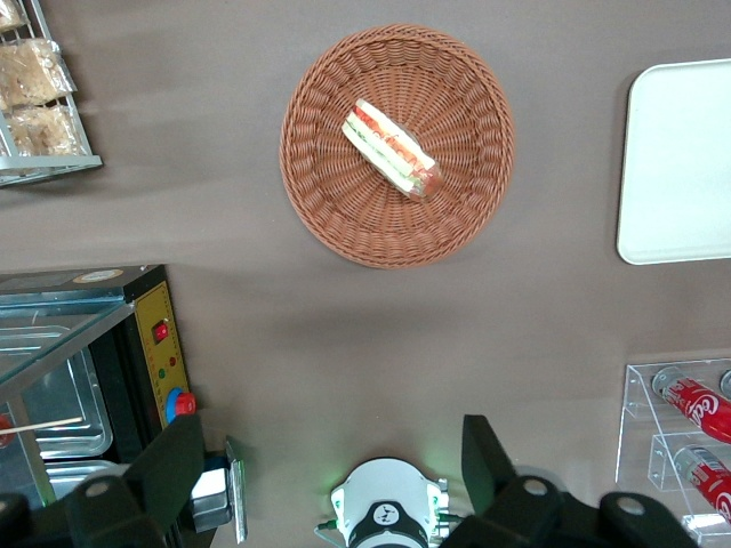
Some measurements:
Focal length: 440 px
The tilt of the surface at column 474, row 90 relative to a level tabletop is 61°.
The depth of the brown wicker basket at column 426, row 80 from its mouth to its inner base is 0.047 meters.
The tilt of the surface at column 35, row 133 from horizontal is 18°.
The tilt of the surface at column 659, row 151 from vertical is 90°.
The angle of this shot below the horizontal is 74°.
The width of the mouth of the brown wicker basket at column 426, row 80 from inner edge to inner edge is 0.274 meters.
